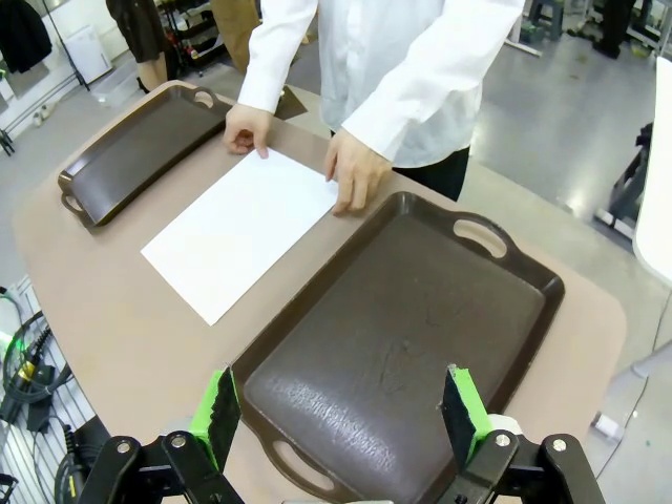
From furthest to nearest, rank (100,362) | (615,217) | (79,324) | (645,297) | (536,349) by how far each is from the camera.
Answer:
(615,217), (645,297), (79,324), (100,362), (536,349)

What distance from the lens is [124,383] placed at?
0.462 meters

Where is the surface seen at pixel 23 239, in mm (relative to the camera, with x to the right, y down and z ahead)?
(-716, -51, 650)

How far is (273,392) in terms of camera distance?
0.436 m

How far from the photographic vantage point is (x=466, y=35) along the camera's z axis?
433 millimetres

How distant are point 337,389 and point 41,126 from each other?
4.035 metres

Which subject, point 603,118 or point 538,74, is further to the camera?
point 538,74

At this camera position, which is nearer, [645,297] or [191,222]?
[191,222]

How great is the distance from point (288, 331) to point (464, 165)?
0.613 meters

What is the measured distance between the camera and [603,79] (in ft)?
7.468

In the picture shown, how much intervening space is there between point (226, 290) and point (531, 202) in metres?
1.645

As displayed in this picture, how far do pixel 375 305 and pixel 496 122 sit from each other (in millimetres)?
1973

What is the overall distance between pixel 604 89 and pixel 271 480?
321.0 cm

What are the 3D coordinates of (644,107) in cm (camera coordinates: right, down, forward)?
(238.8, -120.6, 207.0)

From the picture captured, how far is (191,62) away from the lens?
2.587 m

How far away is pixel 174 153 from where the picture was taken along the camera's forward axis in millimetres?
710

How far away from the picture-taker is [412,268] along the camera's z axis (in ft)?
1.669

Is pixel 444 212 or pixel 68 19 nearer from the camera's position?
pixel 444 212

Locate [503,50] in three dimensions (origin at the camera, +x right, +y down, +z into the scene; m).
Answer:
(1.325, -1.692, 2.503)

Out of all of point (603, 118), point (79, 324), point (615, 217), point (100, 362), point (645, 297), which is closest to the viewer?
point (100, 362)

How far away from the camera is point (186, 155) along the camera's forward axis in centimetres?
70.1

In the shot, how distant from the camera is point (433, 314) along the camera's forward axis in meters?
0.469

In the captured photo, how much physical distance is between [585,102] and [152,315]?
2.859 meters
